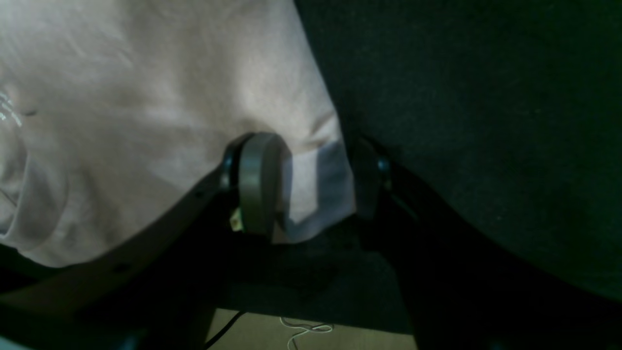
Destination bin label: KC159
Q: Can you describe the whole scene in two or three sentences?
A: A pale, crumpled piece of fabric lies on a dark surface and fills much of the left side of the view. Two dark gripper fingers reach in from the bottom, on either side of a corner of the fabric. A strip of tan surface with a loose pale thread and a dark cord shows along the bottom edge.
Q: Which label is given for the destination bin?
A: The destination bin's label is KC159.
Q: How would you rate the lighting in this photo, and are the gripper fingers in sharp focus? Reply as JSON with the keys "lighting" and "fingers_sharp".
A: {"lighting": "dim", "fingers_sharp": false}
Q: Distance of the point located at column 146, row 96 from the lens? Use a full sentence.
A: The camera is separated from the point located at column 146, row 96 by 12.4 cm.
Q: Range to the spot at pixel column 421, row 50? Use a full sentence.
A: From the viewpoint of this photo, the spot at pixel column 421, row 50 is 11.2 cm away.
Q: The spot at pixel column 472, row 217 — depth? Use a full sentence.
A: Relative to the camera, the spot at pixel column 472, row 217 sits at a depth of 13.0 cm.
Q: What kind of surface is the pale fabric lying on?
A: It is lying on a dark, nearly black surface.
